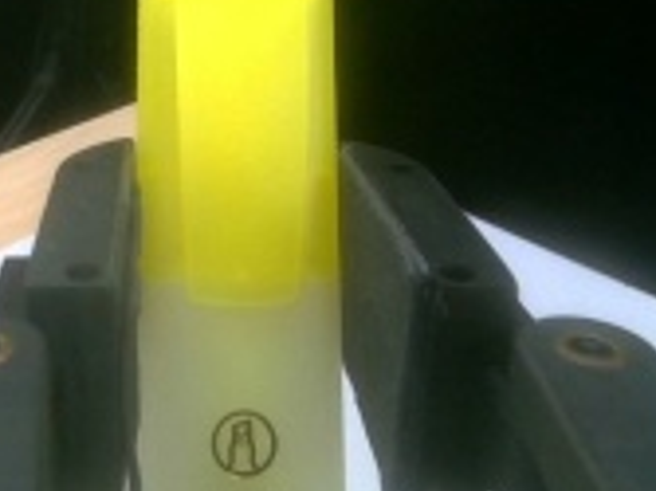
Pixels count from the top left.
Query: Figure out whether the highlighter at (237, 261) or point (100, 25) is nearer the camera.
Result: the highlighter at (237, 261)
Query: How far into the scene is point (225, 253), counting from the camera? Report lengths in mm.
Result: about 92 millimetres
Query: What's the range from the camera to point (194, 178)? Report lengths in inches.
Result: about 3.6 inches
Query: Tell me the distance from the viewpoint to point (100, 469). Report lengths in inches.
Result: about 3.0 inches
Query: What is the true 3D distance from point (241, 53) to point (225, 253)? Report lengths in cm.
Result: about 2.2 centimetres
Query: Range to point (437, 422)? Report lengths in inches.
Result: about 3.3 inches
